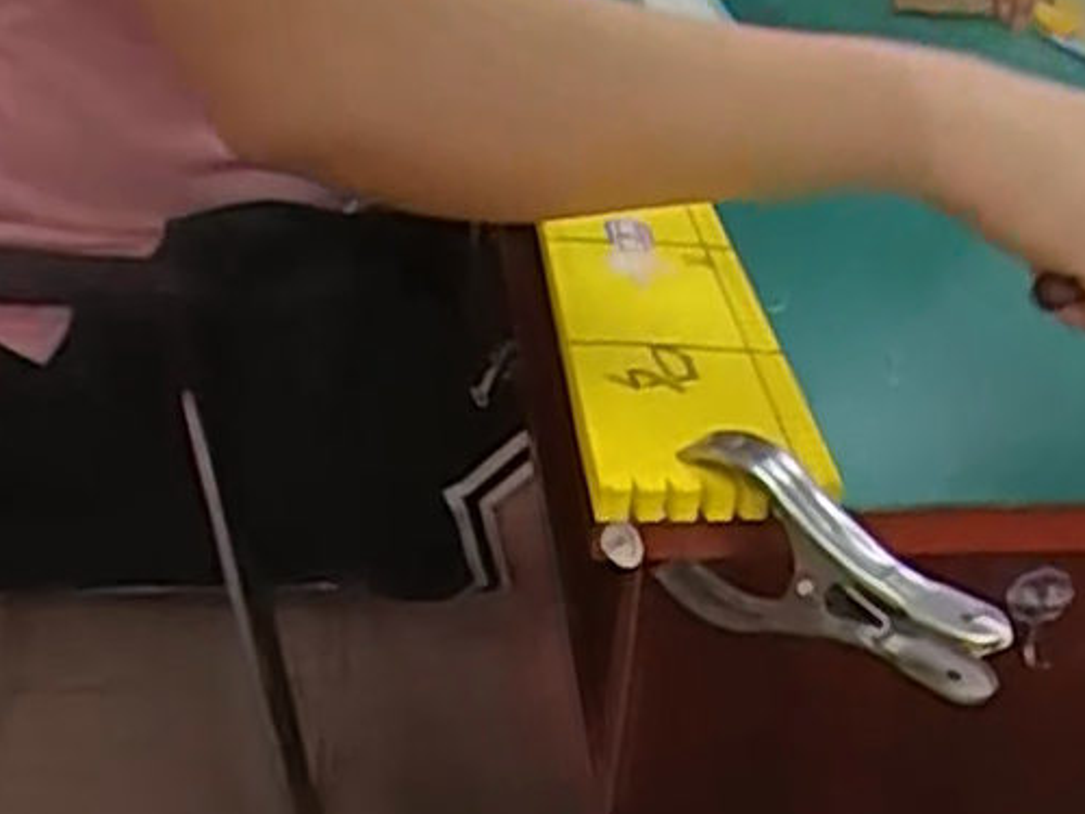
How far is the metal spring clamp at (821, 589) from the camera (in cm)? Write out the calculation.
Edge pixels: (652, 570), (997, 681)
Actual span ≈ 11.5 cm
Apparent span = √((997 − 652)² + (681 − 570)²) = 362 px
Focal length ≈ 1450 px
Distance from the camera = focal length × actual span / apparent span = 1450 × 11.5 / 362 = 46.1 cm
